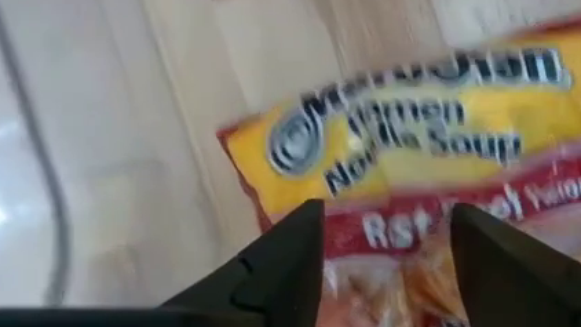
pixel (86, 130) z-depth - 194 millimeters
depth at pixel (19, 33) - 197 millimeters
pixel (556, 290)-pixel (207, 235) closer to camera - Pixel (556, 290)
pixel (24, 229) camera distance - 205 millimeters
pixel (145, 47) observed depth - 185 millimeters
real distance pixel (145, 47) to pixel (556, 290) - 170 millimeters
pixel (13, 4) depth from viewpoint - 196 millimeters
